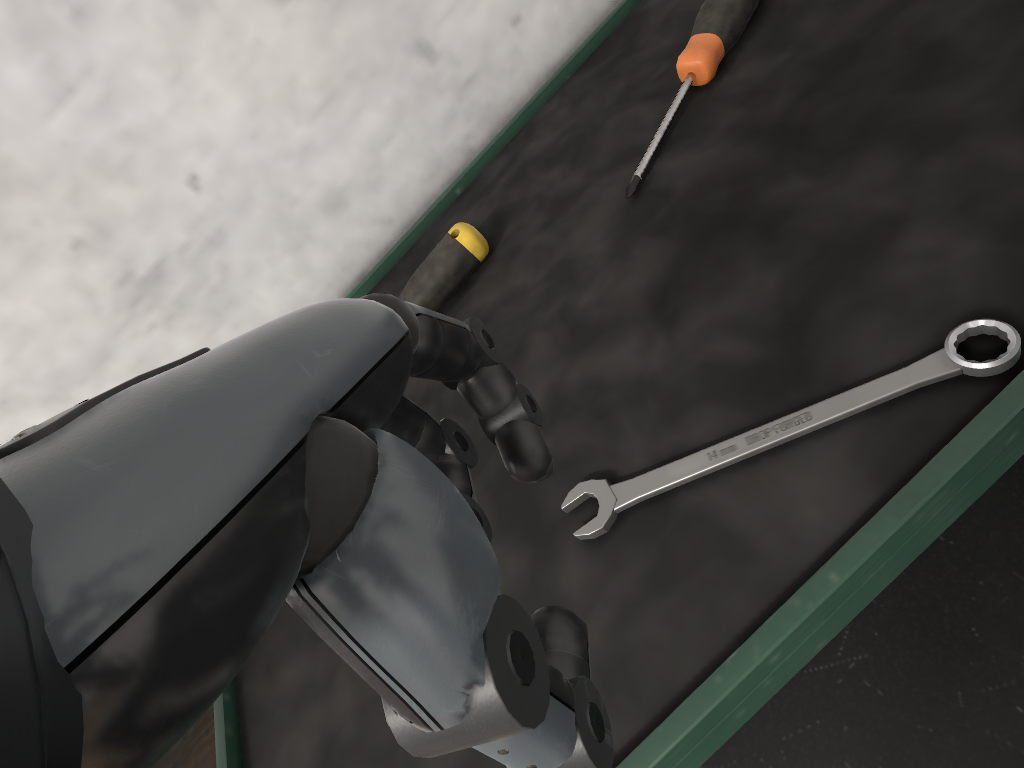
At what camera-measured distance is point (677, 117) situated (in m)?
0.40

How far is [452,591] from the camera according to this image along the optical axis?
89 mm

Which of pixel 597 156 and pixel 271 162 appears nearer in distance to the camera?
pixel 597 156

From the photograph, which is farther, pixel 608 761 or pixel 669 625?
pixel 669 625

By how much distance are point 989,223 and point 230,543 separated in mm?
295

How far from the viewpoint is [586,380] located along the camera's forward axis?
323 mm

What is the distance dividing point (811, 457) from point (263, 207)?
17.98 inches

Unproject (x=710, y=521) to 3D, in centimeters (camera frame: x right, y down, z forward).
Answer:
(8.2, 5.7, 24.0)

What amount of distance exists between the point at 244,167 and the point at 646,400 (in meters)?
0.38

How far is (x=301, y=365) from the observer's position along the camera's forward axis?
0.09 metres

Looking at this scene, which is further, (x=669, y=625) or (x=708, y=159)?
(x=708, y=159)

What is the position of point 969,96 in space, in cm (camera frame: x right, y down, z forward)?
(21.5, -13.5, 27.3)

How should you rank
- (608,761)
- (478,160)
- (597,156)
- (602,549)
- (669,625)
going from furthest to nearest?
(478,160), (597,156), (602,549), (669,625), (608,761)

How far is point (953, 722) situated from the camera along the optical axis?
24.6cm

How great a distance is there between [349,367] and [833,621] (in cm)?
20.0

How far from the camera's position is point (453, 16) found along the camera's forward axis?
48.6 centimetres

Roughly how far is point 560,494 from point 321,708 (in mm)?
175

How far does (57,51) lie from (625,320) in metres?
0.42

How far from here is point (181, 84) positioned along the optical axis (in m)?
0.43

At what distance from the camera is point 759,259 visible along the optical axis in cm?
29.6

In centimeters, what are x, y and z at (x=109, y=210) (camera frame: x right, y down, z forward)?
(-30.9, -13.3, 44.6)

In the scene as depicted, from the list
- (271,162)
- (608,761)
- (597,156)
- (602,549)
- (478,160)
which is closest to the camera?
(608,761)

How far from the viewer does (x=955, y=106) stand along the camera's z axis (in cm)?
27.4
